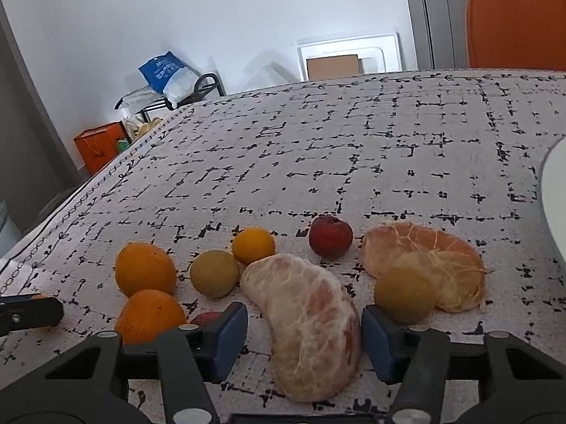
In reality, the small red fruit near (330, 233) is 2.5 cm wide.
